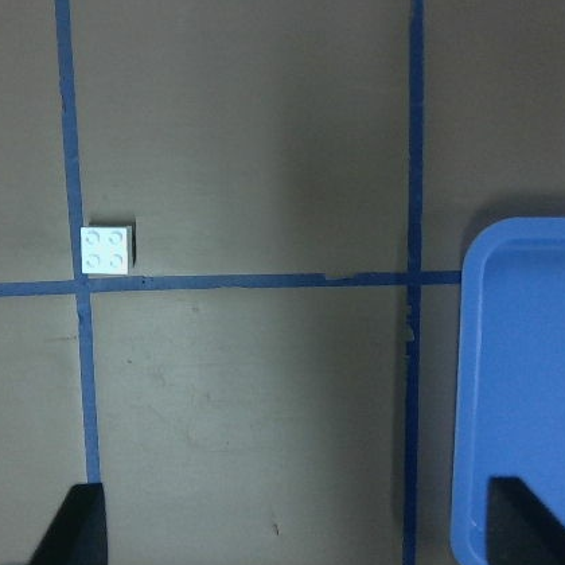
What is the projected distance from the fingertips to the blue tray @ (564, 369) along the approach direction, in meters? About 0.23m.
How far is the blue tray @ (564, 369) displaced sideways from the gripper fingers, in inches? 7in to the right, approximately.
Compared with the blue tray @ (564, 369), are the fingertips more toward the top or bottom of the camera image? The fingertips are closer to the bottom edge than the blue tray @ (564, 369).
